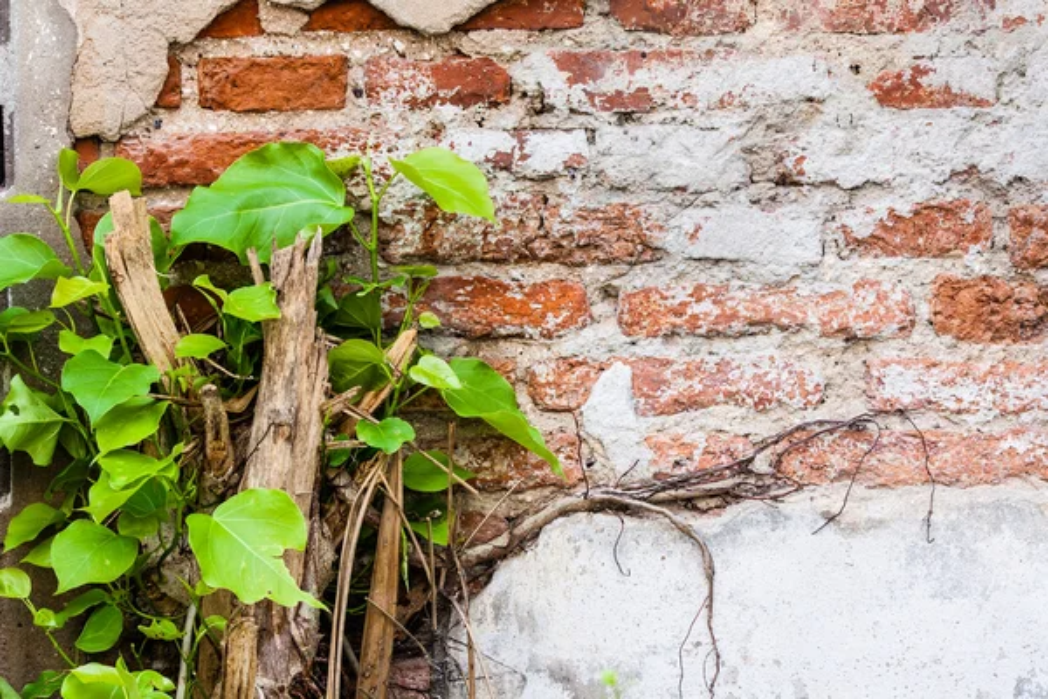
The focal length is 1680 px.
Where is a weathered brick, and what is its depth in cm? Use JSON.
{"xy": [671, 81], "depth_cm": 123.9}
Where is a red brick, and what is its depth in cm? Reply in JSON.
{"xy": [769, 311], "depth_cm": 125.2}
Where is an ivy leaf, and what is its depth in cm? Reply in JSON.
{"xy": [264, 201], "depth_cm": 116.6}
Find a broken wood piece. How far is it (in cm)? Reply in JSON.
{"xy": [140, 282], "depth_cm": 115.5}
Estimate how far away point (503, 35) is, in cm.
123.5
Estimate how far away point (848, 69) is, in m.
1.247
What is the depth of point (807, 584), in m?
1.225
